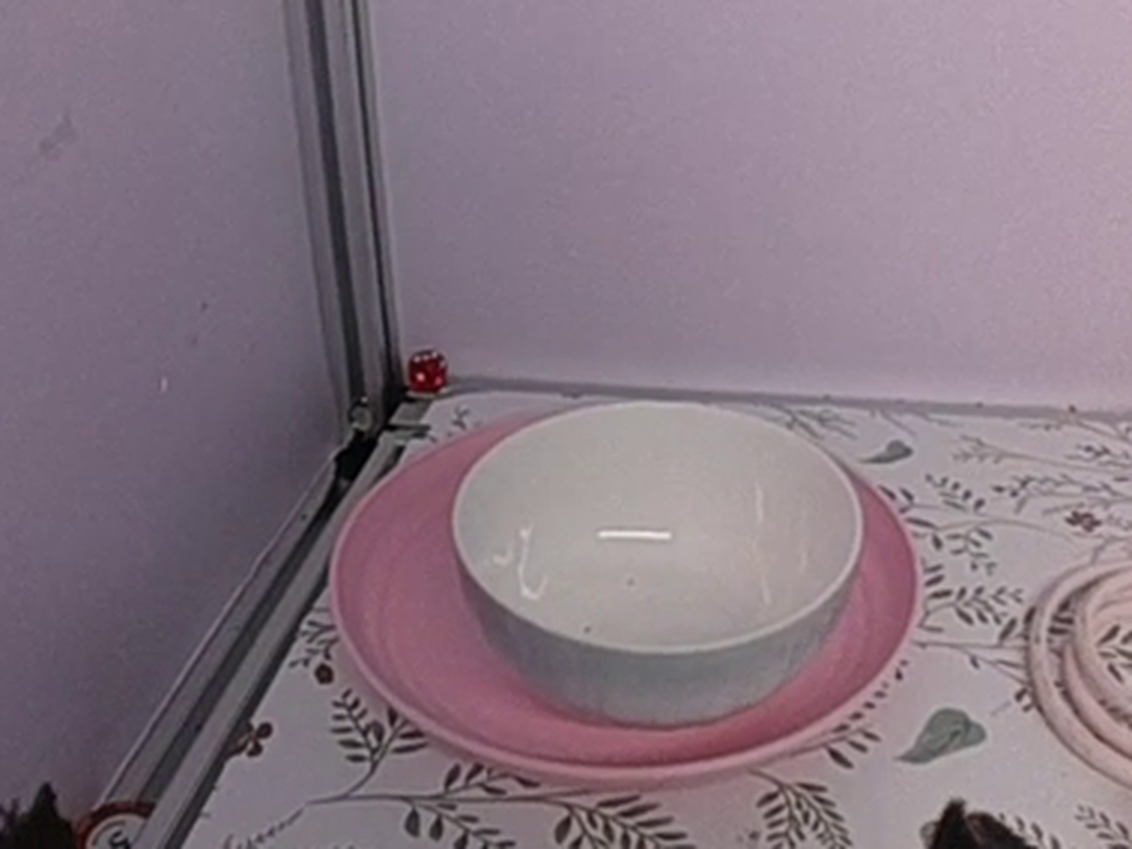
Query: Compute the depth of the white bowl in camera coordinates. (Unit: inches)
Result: 12.8 inches
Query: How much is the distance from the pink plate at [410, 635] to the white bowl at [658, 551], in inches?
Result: 3.3 inches
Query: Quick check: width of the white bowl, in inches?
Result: 4.3 inches
